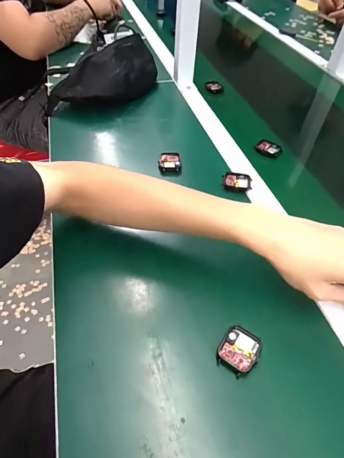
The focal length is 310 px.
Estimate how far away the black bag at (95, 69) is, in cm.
67.0
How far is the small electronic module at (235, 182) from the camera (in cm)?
50.0
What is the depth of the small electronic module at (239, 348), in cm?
32.1
